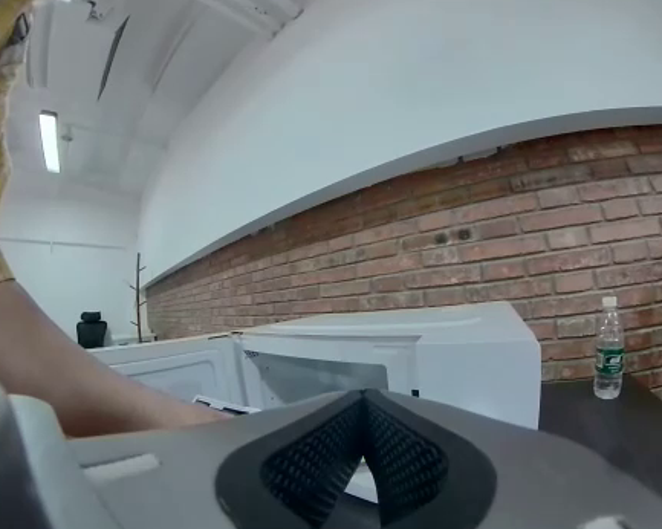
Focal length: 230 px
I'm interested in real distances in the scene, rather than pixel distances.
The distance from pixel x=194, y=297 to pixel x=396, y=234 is 173.1 centimetres.
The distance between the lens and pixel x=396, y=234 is 73.9 centimetres.
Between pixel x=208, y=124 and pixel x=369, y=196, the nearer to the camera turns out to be pixel x=369, y=196.
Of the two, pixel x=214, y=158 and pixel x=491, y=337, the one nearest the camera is pixel x=491, y=337.
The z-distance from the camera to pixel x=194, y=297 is 179.1 centimetres.
